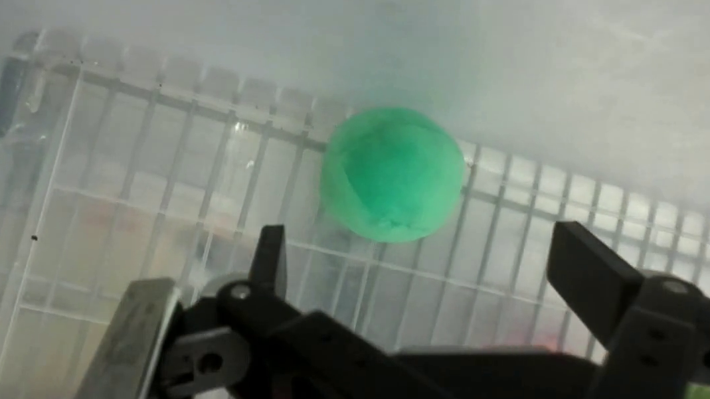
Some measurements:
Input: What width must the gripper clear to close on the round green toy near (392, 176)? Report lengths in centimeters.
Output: 6.2
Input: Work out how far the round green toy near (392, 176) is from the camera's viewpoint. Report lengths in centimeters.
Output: 20.0
